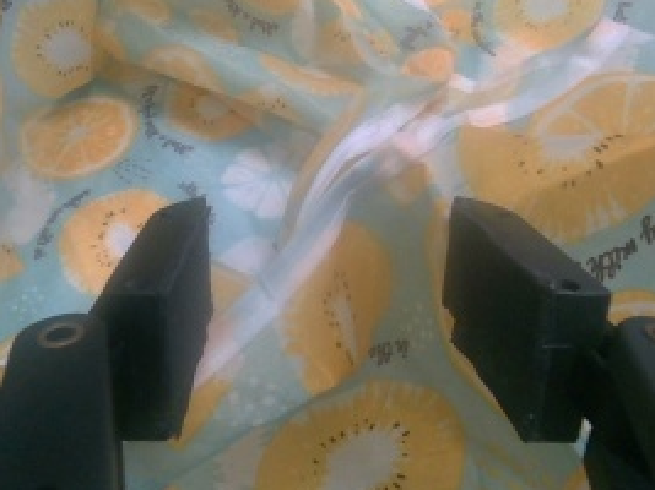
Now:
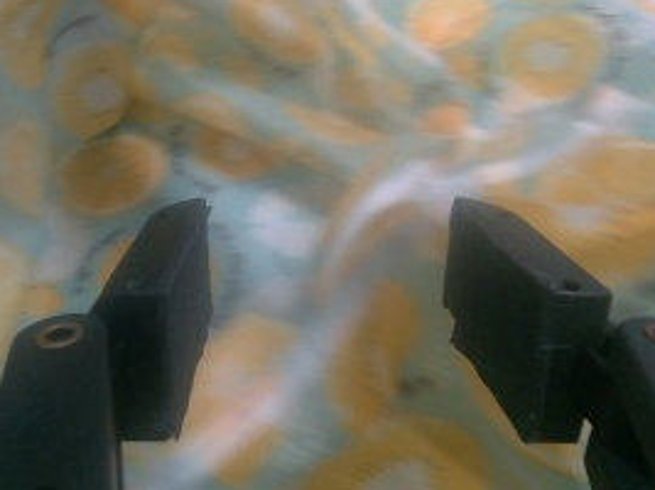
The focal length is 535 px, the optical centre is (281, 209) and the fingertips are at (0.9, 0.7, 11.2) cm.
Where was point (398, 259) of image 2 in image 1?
[371, 210]
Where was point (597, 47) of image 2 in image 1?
out of view
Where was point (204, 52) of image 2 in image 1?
[178, 5]
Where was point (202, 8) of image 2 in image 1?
out of view
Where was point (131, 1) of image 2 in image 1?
out of view
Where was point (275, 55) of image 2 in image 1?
[253, 6]
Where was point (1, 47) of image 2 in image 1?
out of view
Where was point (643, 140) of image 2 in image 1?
[646, 72]
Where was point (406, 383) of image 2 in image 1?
[377, 346]
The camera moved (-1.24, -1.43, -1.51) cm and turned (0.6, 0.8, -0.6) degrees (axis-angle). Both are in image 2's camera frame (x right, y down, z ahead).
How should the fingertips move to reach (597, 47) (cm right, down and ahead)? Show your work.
Same point in image 1: out of view, so can't triangulate
Depth by eye ≈ 25.3 cm
Right of the camera ≈ 15.1 cm
Down from the camera ≈ -7.8 cm
From the fingertips = (right, down, depth) − fingertips = (15.1, -7.8, 25.3) − (0.9, 0.7, 11.2) = (14.2, -8.5, 14.1) cm
Between the fingers? no
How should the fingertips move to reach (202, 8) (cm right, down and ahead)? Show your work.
Same point in image 1: out of view, so can't triangulate
Depth by eye ≈ 22.6 cm
Right of the camera = (x − centre x) × depth / focal length = (202 − 281) × 22.6 / 535 = -3.3 cm
Down from the camera = (y − centre y) × depth / focal length = (8 − 209) × 22.6 / 535 = -8.5 cm
From the fingertips = (right, down, depth) − fingertips = (-3.3, -8.5, 22.6) − (0.9, 0.7, 11.2) = (-4.2, -9.2, 11.4) cm
Between the fingers? no
